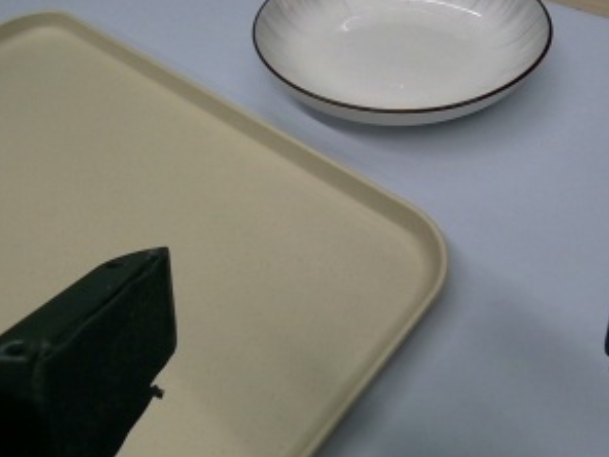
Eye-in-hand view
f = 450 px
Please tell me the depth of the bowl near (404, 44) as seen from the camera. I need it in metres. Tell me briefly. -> Its depth is about 0.301 meters.
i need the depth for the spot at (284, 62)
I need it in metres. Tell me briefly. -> Close to 0.290 meters.
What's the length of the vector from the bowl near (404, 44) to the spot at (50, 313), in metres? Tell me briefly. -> Around 0.291 meters, point to point.
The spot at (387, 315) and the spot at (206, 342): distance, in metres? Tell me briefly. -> It comes to 0.076 meters.
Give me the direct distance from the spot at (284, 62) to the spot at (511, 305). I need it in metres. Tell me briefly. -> Looks like 0.202 meters.
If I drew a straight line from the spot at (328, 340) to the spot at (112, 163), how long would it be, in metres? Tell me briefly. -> Close to 0.166 meters.
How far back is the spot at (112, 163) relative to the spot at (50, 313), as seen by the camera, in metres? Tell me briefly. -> The spot at (112, 163) is farther by 0.197 meters.
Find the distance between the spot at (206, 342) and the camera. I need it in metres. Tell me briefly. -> Depth: 0.191 meters.
